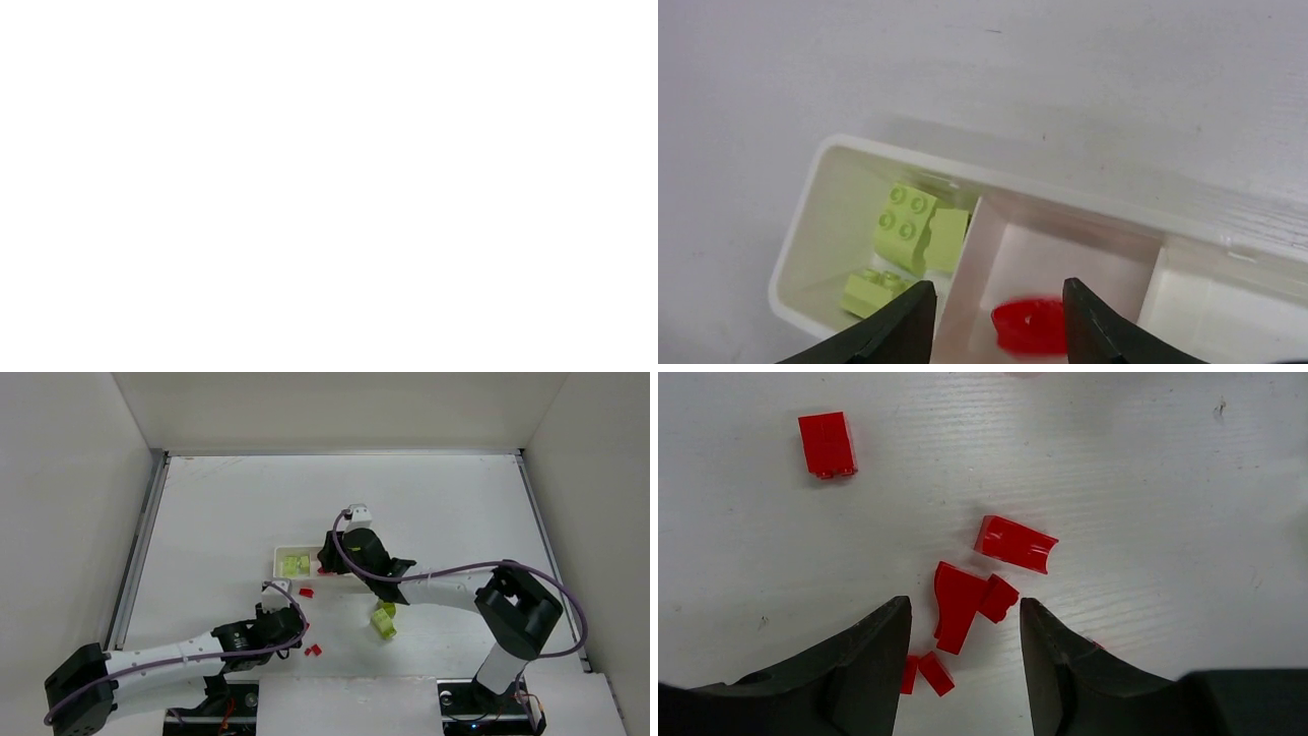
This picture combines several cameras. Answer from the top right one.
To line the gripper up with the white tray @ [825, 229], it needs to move 96 millimeters left.
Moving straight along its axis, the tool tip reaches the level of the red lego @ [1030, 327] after 21 millimeters.
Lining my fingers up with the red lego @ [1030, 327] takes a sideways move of 13 millimeters right.
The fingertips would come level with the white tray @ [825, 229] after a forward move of 72 millimeters.
